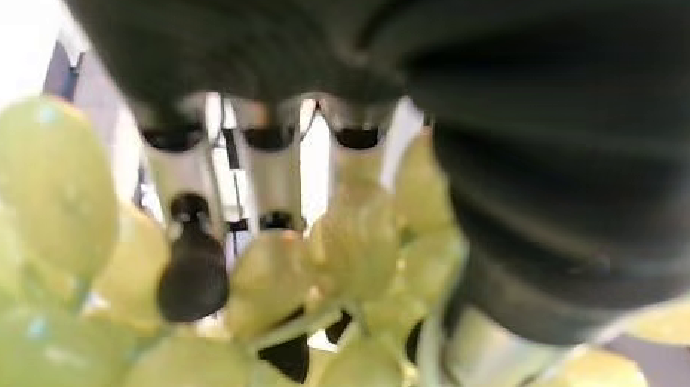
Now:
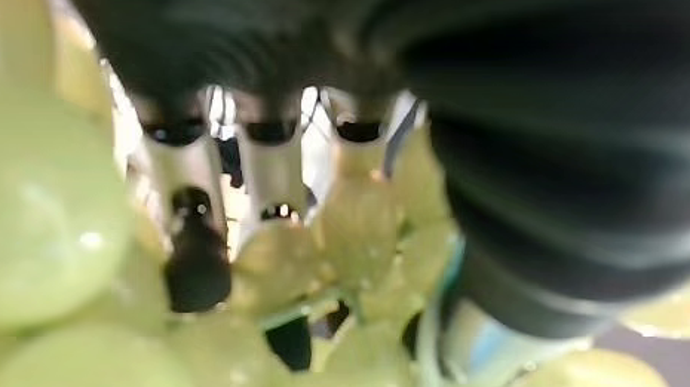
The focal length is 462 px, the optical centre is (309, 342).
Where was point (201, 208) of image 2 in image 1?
on the gripper
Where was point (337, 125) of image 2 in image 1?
on the gripper
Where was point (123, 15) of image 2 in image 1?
on the gripper
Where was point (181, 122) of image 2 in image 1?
on the gripper
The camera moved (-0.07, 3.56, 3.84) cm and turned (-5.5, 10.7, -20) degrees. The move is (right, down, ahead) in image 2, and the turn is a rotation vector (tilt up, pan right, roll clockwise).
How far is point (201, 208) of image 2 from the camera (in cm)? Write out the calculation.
Same point in image 1: it moves with the camera, so can't triangulate
Depth ≈ 11.4 cm
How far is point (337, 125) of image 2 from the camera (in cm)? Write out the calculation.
Same point in image 1: it moves with the camera, so can't triangulate
Depth ≈ 11.1 cm
